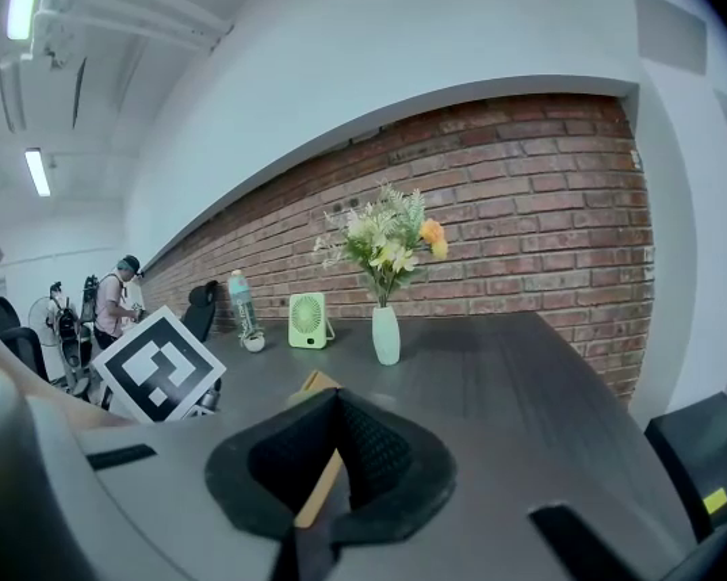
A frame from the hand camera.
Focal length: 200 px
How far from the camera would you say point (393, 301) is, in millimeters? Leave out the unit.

729

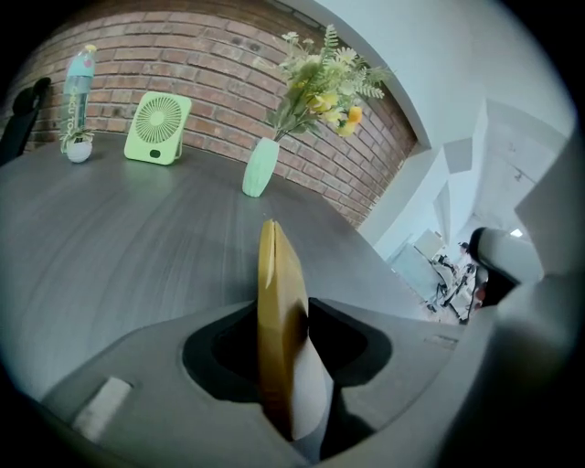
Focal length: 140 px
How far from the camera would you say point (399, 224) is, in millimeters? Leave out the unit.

831

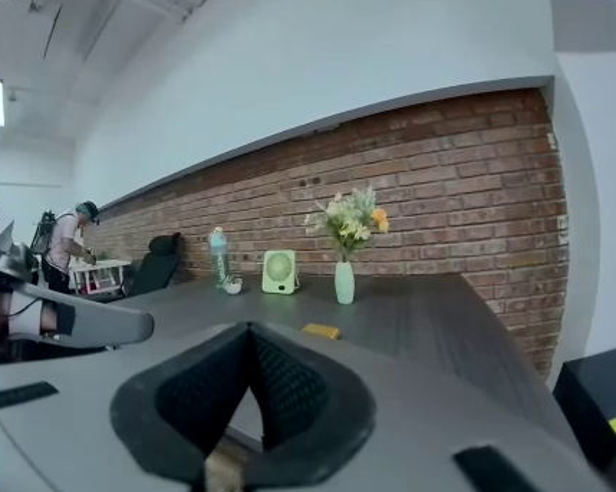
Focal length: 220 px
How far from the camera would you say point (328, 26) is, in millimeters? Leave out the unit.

703

